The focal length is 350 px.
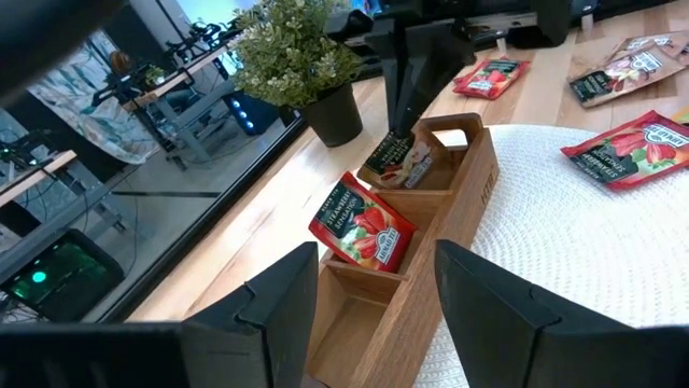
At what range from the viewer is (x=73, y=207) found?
273.8cm

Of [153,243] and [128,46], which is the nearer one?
[153,243]

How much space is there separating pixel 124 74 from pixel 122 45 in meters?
0.70

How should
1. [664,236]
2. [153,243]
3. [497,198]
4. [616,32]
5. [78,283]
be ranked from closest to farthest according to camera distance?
[664,236]
[497,198]
[616,32]
[78,283]
[153,243]

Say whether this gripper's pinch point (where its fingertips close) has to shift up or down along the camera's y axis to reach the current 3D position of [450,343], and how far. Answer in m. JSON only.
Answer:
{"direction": "down", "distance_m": 0.075}

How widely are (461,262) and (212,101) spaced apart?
394.5cm

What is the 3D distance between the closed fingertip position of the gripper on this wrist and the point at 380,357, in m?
0.10

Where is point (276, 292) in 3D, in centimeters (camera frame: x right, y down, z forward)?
(-1.5, 1.9, 7.2)

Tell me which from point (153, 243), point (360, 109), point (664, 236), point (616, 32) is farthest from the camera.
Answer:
point (153, 243)

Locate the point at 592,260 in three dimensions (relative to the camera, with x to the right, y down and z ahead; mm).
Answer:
(158, 40, 223)

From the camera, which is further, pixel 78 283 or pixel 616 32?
pixel 78 283

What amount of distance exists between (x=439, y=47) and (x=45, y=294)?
105.67 inches

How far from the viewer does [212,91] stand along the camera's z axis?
11.827 ft

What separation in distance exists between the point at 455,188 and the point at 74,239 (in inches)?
106.19

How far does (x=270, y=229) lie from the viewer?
44.7 cm

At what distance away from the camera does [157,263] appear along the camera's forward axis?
0.47 meters

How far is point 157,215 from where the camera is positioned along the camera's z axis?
3258 mm

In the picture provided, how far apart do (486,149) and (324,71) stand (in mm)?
217

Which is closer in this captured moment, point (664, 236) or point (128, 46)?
point (664, 236)

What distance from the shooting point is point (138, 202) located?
381.3 cm

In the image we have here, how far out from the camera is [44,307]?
2.04m

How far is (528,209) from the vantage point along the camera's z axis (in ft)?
0.90

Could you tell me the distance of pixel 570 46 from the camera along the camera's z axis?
1.467 feet

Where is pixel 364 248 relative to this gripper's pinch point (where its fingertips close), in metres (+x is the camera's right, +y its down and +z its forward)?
(0.003, 0.019, 0.153)

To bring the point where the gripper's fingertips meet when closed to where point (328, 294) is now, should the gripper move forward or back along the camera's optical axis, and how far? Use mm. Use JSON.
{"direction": "forward", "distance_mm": 145}

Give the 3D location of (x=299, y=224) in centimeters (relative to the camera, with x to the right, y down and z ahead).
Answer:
(-5.8, 3.3, 42.5)

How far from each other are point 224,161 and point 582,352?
3.90m
